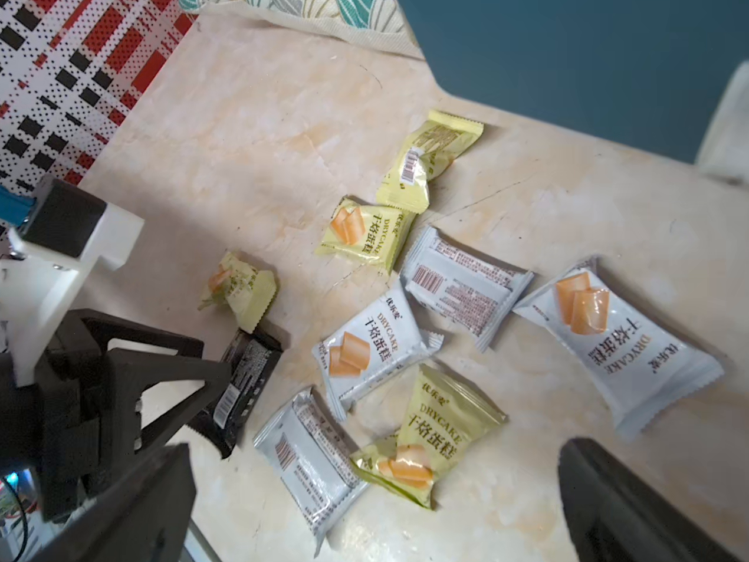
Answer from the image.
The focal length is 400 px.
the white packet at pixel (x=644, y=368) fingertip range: 0.172 meters.
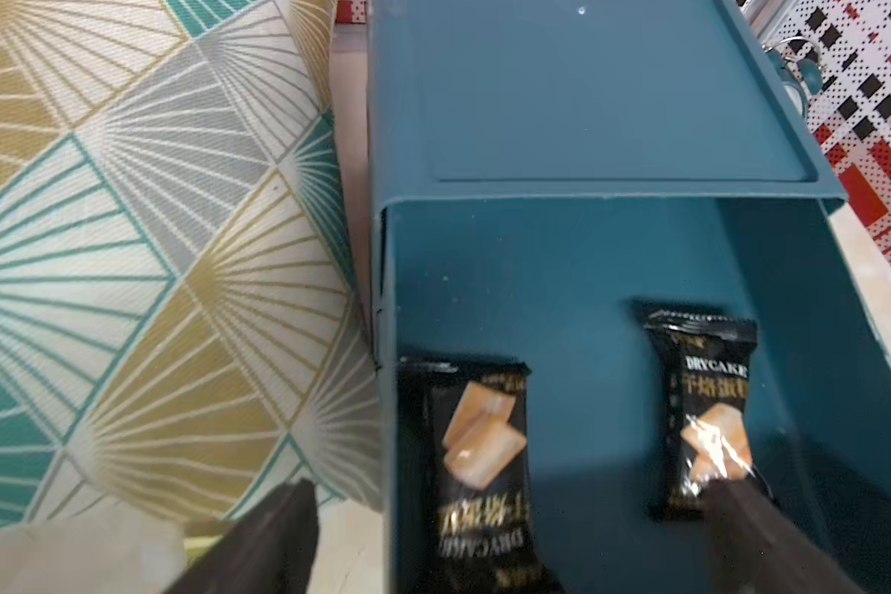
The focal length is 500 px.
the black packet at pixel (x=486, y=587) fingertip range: 0.082 meters.
